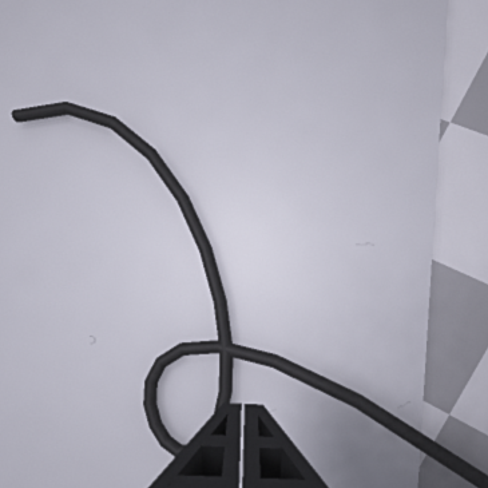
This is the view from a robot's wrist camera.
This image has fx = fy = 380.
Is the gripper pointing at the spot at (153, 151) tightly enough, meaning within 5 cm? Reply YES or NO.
NO
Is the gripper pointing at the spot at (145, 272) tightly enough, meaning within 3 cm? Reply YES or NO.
NO
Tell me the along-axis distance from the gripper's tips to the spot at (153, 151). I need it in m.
Approx. 0.10 m
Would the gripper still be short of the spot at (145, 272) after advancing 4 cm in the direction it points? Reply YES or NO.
YES
